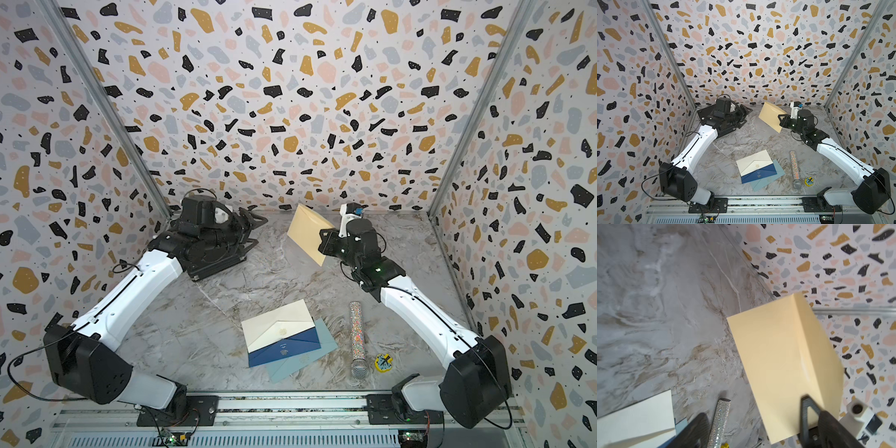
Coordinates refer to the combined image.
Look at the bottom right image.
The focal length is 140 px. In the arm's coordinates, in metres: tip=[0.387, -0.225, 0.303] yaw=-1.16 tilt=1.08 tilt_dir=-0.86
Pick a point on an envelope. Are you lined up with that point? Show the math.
Envelope: pixel (773, 361)
Spot straight below the gripper: (615, 355)
Offset right in the picture ≈ 0.113 m
Offset up in the picture ≈ -0.006 m
Picture right, in the arm's axes = (cos(yaw), sin(yaw)) = (cos(-1.16), sin(-1.16)) = (0.399, -0.917)
Picture up, in the arm's axes = (-sin(yaw), cos(yaw)) = (0.917, 0.399)
Move = offset right × picture right + offset up × picture up = 0.113 × (0.399, -0.917) + (-0.006) × (0.917, 0.399) = (0.040, -0.106) m
Target = tip + move = (0.387, -0.225) + (0.040, -0.106) = (0.427, -0.331) m
Distance to move = √(0.040² + (-0.106)²) = 0.113 m
Lined up (within 0.02 m)? 0.113 ≥ 0.02, so no
